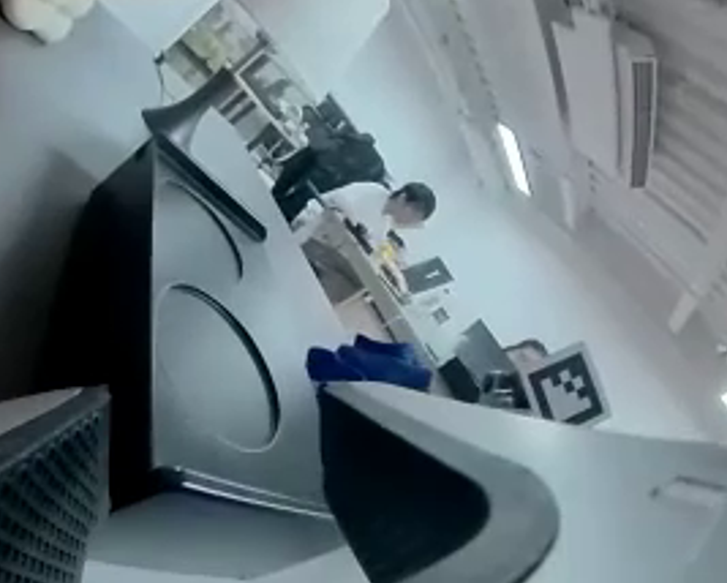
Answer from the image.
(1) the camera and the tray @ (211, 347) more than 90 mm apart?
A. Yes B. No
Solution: A
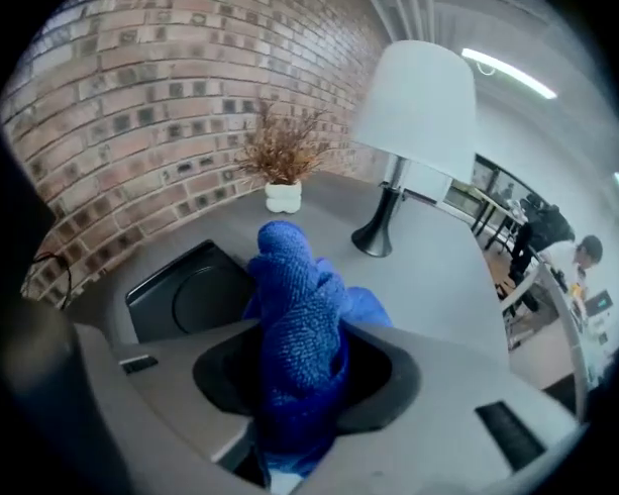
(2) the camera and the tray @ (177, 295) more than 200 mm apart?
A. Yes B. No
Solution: B
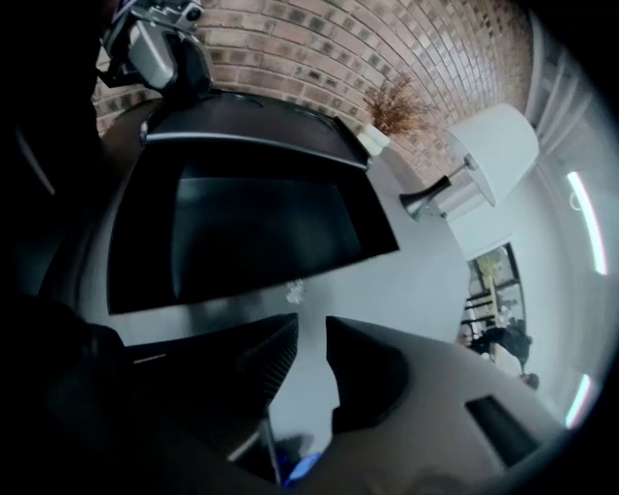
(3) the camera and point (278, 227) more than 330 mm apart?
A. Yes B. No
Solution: B
